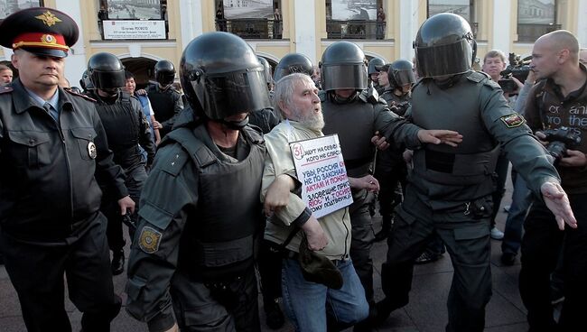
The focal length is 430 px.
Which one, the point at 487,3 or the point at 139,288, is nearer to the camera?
the point at 139,288

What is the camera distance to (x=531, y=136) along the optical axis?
7.29ft

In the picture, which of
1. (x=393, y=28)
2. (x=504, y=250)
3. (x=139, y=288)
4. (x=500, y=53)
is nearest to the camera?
(x=139, y=288)

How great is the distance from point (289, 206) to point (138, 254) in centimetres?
66

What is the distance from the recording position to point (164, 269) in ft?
5.53

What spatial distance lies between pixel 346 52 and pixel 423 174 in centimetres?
107

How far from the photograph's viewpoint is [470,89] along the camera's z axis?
2.55m

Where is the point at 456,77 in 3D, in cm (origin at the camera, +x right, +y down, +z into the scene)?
(100, -55, 263)

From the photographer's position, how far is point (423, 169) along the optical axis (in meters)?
2.78

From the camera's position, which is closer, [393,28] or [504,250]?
[504,250]

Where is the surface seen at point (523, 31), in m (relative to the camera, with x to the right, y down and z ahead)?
(12.17, -7.15, 22.59)

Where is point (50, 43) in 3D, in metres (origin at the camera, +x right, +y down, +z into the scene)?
(-1.35, -0.68, 2.37)

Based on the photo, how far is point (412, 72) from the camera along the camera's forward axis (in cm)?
545

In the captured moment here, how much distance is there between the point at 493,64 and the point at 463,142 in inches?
115

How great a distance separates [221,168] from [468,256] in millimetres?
1639

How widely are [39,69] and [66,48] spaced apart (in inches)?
9.1

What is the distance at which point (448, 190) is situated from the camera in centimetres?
261

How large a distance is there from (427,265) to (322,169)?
2.36 metres

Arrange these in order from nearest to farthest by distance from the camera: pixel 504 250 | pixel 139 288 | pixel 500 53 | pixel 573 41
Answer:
pixel 139 288 → pixel 573 41 → pixel 504 250 → pixel 500 53

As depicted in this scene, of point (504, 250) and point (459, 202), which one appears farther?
point (504, 250)

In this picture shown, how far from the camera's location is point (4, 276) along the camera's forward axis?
13.9 ft

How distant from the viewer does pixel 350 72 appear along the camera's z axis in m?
3.06

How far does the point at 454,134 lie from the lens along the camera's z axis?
2484mm
